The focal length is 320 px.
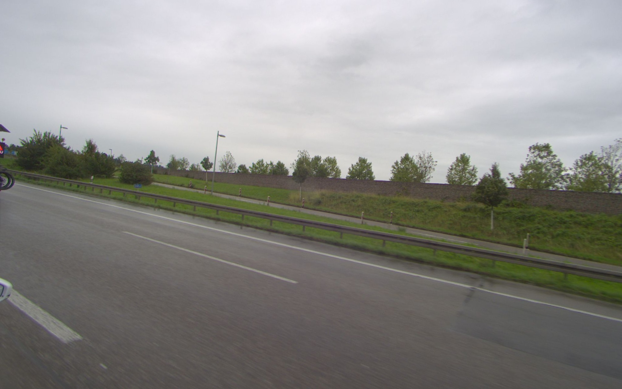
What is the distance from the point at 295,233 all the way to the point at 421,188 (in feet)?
84.4

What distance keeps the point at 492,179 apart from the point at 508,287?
2062cm

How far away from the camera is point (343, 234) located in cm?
1427

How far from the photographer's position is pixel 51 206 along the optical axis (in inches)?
512

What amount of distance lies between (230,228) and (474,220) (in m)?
23.4

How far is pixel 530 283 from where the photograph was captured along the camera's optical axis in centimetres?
1001

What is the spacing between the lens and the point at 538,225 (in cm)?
2598

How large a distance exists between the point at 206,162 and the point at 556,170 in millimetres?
48982

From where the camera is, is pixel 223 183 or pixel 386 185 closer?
pixel 386 185

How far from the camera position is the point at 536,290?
8664 mm

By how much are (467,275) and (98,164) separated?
134 feet

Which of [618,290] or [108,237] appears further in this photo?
[618,290]

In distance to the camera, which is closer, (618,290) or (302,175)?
(618,290)

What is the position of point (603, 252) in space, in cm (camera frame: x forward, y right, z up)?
(2205, 2009, -328)

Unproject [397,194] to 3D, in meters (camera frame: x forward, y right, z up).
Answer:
(37.77, 10.06, 0.93)

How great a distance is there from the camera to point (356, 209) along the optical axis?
3600 centimetres

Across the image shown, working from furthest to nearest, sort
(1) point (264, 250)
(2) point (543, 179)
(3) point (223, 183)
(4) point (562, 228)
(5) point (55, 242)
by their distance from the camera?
(3) point (223, 183) > (2) point (543, 179) > (4) point (562, 228) > (1) point (264, 250) > (5) point (55, 242)

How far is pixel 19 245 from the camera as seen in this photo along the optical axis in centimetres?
614

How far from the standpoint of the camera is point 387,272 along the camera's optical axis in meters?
8.48

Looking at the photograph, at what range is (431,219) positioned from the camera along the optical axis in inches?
1200

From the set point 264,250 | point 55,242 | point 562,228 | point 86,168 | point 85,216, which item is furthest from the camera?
point 86,168

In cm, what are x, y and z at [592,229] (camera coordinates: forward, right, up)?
(2439, 2135, -192)

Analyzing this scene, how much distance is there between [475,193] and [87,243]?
2691cm
